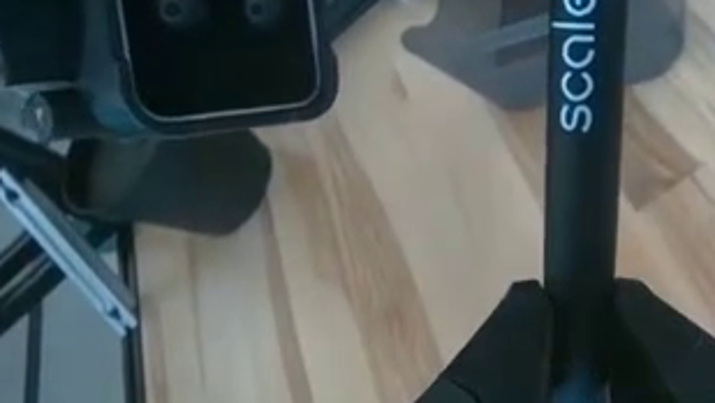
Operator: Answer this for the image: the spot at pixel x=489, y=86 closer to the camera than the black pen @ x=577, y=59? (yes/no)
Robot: No.
